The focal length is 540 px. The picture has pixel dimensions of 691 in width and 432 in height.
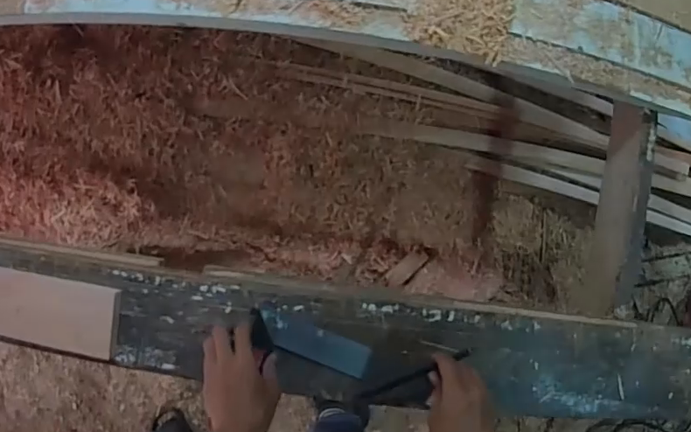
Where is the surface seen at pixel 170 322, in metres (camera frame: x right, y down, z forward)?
(-0.210, 0.127, 0.617)

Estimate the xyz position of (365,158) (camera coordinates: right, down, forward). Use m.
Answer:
(0.039, -0.109, 1.026)

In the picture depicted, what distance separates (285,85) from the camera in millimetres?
979

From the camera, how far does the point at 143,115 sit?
930 millimetres

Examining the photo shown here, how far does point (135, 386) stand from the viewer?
1.185 metres

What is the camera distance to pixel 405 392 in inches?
25.23

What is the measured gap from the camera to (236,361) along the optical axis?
52.7cm

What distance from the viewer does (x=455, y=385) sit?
532 mm

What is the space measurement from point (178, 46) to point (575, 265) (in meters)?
0.991

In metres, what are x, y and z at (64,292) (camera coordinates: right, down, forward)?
(-0.337, 0.088, 0.581)

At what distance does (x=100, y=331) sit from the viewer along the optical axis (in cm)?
57.9

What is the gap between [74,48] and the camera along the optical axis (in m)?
0.884

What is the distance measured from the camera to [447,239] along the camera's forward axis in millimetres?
1066
